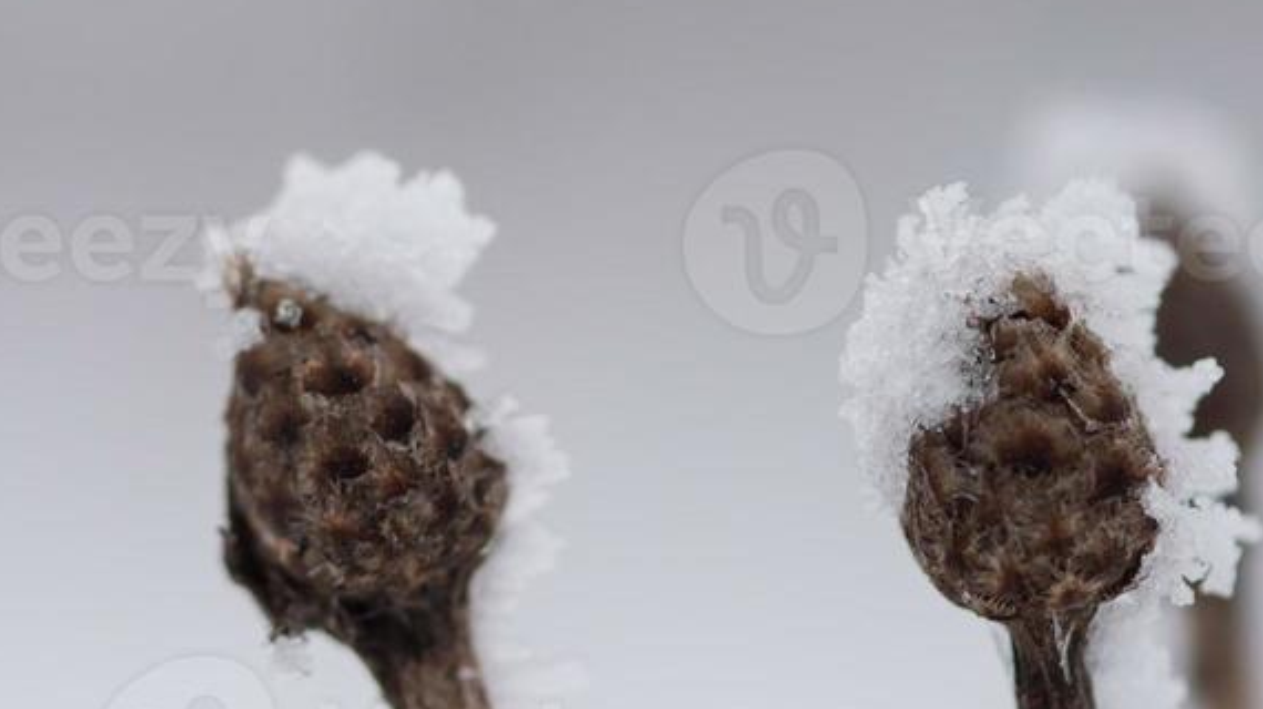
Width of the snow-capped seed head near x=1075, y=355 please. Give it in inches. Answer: 0.6 inches.
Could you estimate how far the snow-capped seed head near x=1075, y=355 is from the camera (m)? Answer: 0.092 metres.
